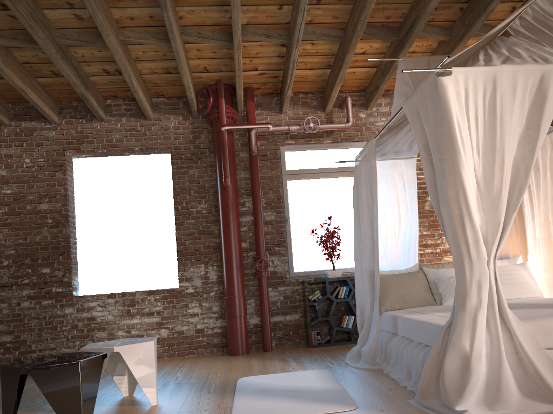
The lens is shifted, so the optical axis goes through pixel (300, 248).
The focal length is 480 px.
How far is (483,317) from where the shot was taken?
2.79 m

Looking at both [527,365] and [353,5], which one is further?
[353,5]

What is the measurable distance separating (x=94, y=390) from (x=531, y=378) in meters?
2.67

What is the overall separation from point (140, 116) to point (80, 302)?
249 centimetres

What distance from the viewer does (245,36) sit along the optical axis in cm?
478

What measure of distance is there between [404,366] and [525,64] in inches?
91.2

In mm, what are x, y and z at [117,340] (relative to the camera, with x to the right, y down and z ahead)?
(-1521, 771, 3973)

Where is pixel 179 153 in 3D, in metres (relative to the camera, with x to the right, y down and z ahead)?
(-1.58, -1.24, 6.20)

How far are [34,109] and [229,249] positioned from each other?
3.07 m

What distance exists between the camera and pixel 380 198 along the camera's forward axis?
5.15 m

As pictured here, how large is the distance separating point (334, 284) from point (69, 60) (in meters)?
3.99

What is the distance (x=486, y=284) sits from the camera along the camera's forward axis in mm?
2826

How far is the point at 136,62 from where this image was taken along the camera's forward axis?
17.4ft

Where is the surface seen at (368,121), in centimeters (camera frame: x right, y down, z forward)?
(92, -174, 651)

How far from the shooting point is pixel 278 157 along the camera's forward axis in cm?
634

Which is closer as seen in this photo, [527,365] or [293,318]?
[527,365]

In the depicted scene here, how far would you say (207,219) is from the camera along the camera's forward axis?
6.18 metres

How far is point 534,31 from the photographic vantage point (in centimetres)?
356

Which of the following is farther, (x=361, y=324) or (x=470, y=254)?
(x=361, y=324)

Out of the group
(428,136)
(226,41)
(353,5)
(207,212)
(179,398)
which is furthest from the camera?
(207,212)

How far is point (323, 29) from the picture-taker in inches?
194

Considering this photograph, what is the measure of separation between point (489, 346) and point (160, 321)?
433cm

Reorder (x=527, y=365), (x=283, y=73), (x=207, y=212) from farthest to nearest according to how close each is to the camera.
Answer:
(x=207, y=212) > (x=283, y=73) > (x=527, y=365)
